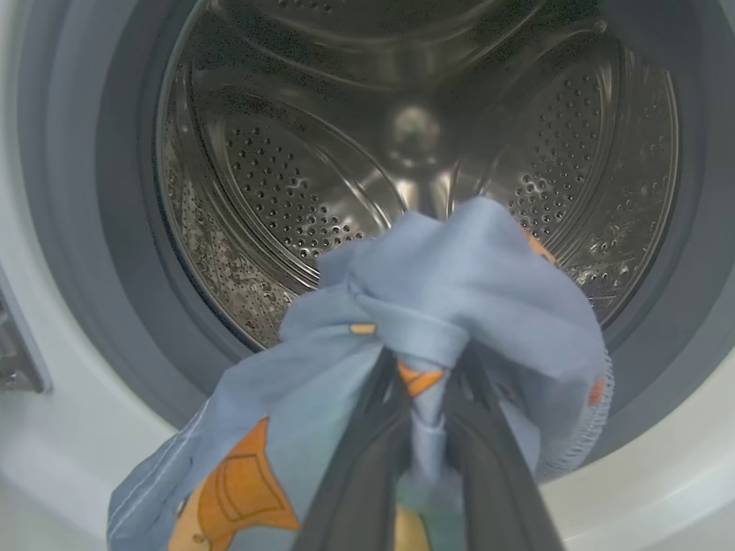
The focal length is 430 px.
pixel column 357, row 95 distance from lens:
42 centimeters
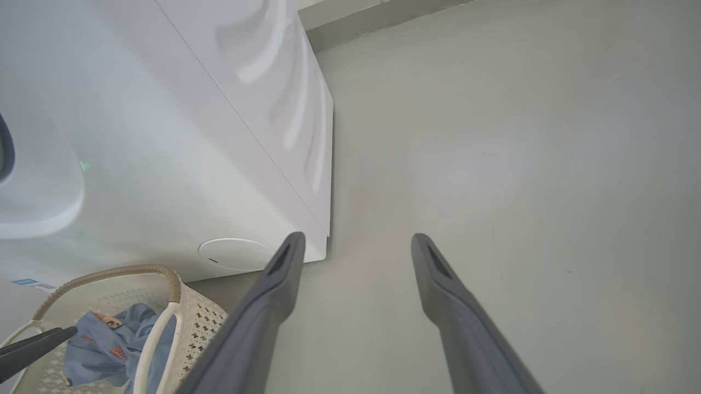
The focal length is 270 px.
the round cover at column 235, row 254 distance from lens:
36 centimeters
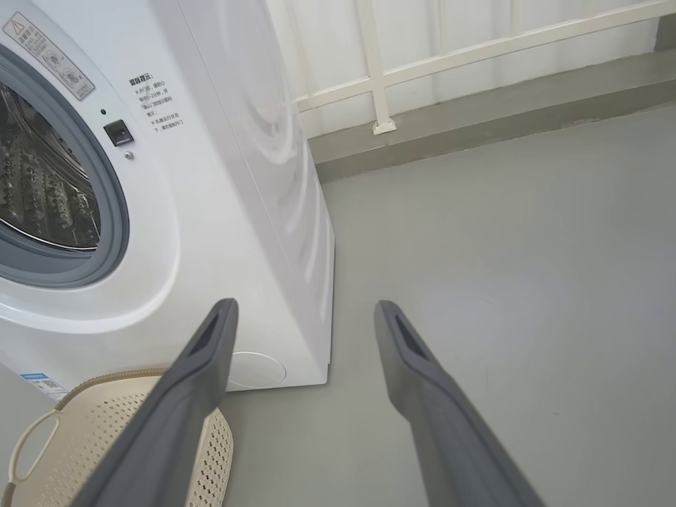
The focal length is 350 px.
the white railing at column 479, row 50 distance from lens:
98 centimeters
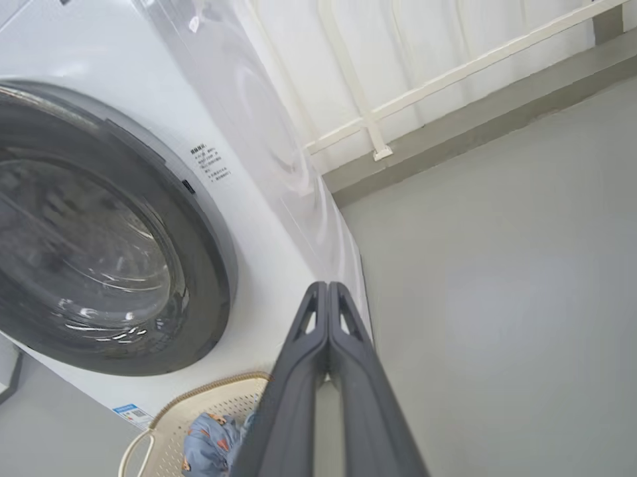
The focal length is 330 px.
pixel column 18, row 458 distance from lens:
93 centimeters
